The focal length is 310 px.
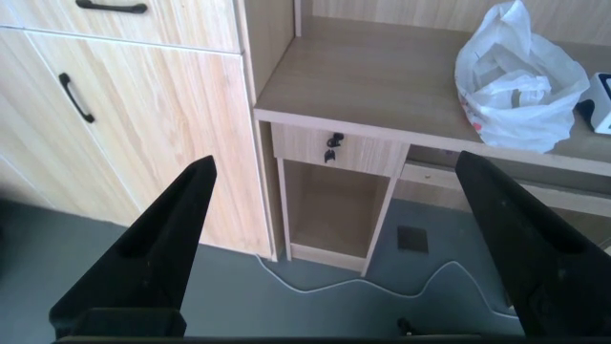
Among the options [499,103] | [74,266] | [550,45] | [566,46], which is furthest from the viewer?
[74,266]

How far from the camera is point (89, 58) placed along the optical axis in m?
0.59

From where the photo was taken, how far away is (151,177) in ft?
2.71

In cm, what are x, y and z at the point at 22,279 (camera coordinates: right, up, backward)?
(-91.1, -32.3, -101.3)

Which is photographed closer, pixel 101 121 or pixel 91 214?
pixel 101 121

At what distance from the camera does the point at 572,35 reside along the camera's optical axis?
762 mm

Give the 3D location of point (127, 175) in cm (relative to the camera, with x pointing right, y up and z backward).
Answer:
(-47.8, 1.0, -84.4)

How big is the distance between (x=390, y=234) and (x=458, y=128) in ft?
2.10

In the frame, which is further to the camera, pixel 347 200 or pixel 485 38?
pixel 347 200

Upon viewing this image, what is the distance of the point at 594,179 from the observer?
1.943 ft

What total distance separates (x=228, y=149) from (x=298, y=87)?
204mm

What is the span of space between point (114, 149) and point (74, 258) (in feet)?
1.77

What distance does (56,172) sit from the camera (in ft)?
3.00

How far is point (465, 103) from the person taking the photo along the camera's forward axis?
22.33 inches

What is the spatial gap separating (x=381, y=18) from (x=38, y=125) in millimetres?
913

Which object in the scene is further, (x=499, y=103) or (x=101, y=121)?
(x=101, y=121)

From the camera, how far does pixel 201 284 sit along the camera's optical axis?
1.02 meters

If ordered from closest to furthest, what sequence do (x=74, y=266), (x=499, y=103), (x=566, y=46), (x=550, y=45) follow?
(x=499, y=103) < (x=550, y=45) < (x=566, y=46) < (x=74, y=266)

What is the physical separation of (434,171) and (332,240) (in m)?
0.47

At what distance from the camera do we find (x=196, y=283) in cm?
102.8

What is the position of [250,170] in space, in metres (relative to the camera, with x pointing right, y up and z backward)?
(-0.124, 0.020, -0.729)

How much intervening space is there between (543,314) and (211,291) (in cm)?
105.0

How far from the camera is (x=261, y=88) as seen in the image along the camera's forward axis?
624 mm
